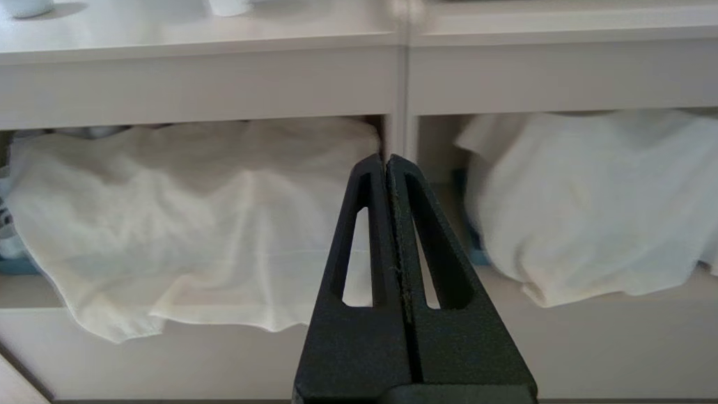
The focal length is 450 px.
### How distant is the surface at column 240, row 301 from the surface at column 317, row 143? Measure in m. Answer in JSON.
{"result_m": 0.318}

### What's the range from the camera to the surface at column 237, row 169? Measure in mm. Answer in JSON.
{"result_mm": 777}

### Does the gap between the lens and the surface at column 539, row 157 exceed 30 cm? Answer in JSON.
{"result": true}

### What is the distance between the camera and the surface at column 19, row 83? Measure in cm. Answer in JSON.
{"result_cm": 53.5}

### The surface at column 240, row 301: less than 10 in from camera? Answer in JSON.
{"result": false}

